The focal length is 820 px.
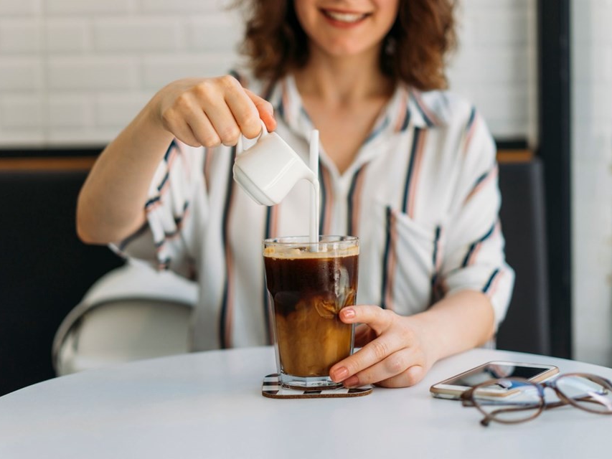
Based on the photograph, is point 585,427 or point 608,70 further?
point 608,70

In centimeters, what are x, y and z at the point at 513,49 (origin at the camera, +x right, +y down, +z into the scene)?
(53, -46, 211)

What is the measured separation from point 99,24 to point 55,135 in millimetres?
309

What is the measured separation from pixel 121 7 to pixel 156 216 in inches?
36.5

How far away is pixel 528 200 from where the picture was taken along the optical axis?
1.84 m

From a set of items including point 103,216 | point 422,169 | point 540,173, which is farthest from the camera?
point 540,173

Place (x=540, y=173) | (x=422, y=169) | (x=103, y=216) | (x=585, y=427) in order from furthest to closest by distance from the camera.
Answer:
(x=540, y=173), (x=422, y=169), (x=103, y=216), (x=585, y=427)

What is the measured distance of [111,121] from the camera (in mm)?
2122

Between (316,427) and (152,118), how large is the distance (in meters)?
0.45

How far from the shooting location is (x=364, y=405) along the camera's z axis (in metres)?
0.83

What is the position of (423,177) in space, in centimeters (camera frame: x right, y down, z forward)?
(22, -10, 152)

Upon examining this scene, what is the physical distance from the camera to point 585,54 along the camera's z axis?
6.61ft

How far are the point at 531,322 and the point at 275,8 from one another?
2.88 ft

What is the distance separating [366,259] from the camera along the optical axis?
1498mm

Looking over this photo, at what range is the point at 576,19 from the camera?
6.72 feet

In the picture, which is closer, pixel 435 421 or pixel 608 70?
pixel 435 421

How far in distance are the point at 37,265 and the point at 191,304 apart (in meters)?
0.41

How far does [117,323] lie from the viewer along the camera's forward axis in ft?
5.63

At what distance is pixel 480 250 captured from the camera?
146cm

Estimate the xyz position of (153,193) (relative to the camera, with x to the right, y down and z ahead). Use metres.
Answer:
(-0.25, -0.06, 1.34)

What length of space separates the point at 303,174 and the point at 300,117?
0.70 metres

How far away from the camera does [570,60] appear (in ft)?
6.81

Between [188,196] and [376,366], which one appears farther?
[188,196]
